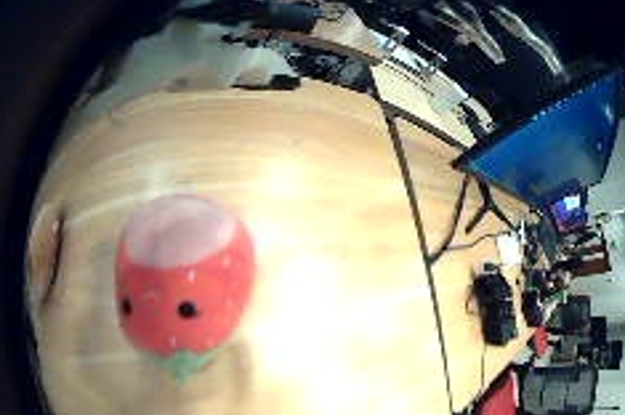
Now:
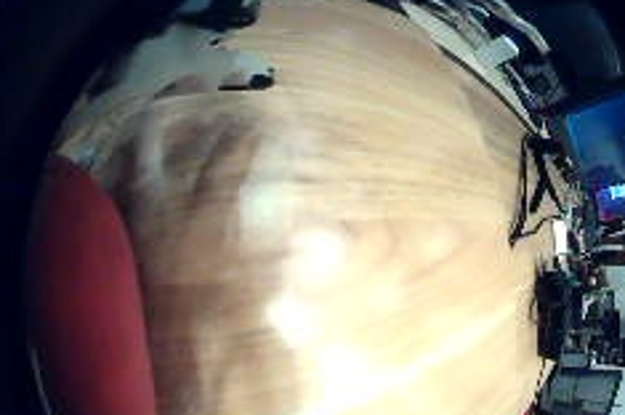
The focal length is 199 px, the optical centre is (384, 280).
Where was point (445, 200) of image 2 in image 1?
[369, 232]
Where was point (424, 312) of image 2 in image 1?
[356, 281]
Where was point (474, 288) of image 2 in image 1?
[388, 274]
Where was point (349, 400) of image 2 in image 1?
[320, 313]
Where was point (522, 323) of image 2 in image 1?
[458, 312]
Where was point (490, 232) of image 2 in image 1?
[401, 246]
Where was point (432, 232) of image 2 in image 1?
[360, 247]
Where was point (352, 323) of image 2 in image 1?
[323, 281]
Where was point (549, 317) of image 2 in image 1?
[485, 309]
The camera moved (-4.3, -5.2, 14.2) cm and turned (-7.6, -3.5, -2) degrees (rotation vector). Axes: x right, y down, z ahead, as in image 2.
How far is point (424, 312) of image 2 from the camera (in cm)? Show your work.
In image 1: (356, 281)
Lens distortion: small
With the camera's turn undone = (356, 281) rotated by (7.6, 3.5, 2) degrees = (369, 254)
Disparity in y = 254 - 312 = -58 px
Pixels from centre = 254 - 280 = -26 px
Depth = (focal length · move down - pixels from centre · move ahead) / disparity = (199 · (-5.2) - (-26) · 14.2) / (-58) = (-1034.8 - (-369.2)) / (-58) = -665.6 / (-58) = 11.5 cm
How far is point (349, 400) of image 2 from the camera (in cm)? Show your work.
In image 1: (320, 313)
Lens distortion: too large to triangulate
Depth by eye ≈ 8.7 cm
